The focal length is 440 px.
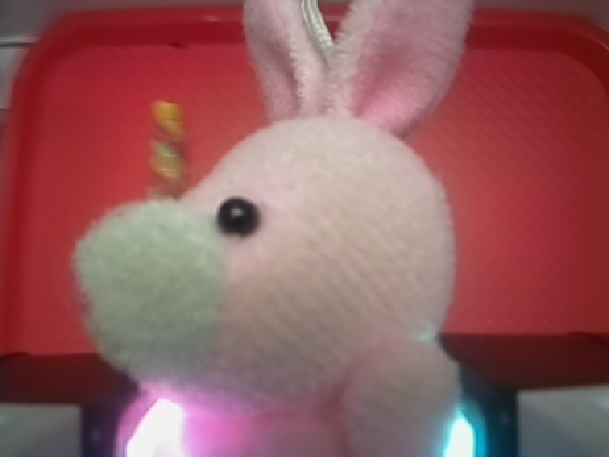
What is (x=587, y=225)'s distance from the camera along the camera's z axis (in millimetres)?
264

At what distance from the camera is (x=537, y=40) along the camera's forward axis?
0.269 metres

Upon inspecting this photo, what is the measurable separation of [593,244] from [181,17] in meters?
0.291

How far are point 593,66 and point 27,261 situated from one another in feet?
1.259

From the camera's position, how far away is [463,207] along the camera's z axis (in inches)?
10.45

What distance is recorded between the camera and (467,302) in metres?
0.260

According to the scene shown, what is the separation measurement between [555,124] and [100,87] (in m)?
0.292

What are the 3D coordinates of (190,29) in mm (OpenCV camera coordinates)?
(-72, -127, 268)

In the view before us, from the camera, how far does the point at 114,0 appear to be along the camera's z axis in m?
0.258

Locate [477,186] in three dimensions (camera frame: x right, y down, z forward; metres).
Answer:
(0.105, -0.025, 0.267)

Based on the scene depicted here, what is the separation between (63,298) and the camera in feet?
0.860

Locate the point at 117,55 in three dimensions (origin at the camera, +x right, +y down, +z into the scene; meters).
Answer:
(-0.124, -0.115, 0.276)

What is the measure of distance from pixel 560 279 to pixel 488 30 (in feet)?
0.518

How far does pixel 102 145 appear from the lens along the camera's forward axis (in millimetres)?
271

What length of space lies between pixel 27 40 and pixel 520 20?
1.078 feet

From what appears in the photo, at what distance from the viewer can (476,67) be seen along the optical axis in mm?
274

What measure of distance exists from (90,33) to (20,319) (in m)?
0.190

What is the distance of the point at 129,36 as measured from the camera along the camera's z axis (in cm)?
27.1
